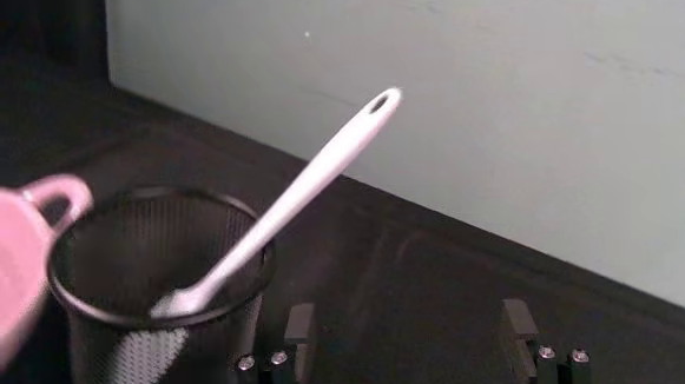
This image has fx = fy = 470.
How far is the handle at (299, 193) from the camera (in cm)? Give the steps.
True size ≈ 12.5 cm
Edge pixels: (205, 292), (398, 90)
Size in pixels = √((398 - 205)² + (292 - 90)²) = 279 px
Distance = focal length × true size / size in pixels = 470 × 12.5 / 279 = 21.1 cm
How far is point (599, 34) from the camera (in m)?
0.630
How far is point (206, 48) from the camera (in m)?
0.841
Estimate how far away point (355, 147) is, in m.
0.199
